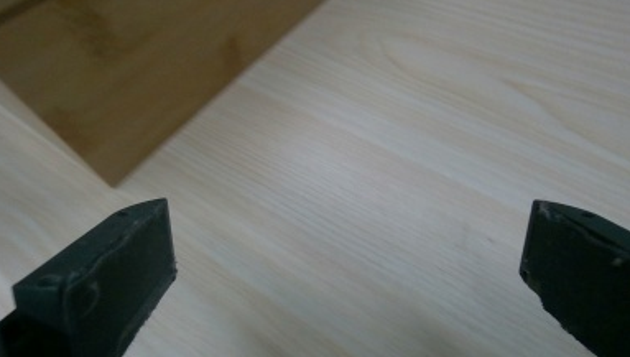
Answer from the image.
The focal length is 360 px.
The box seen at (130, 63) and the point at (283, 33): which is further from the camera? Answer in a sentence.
From the camera's viewpoint, the farther of the box seen at (130, 63) and the point at (283, 33) is the point at (283, 33).

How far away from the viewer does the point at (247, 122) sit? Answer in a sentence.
The camera is separated from the point at (247, 122) by 17.3 cm.

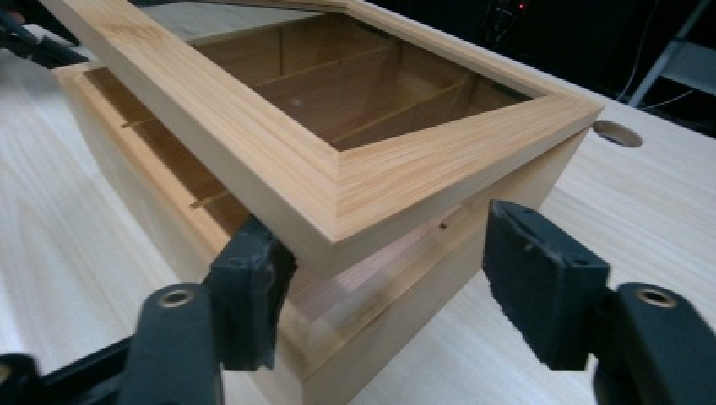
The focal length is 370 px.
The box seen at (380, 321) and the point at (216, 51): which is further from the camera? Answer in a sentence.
From the camera's viewpoint, the farther of the box seen at (380, 321) and the point at (216, 51) is the point at (216, 51).

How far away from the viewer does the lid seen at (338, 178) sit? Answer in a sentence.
The camera is separated from the lid seen at (338, 178) by 8.6 cm.

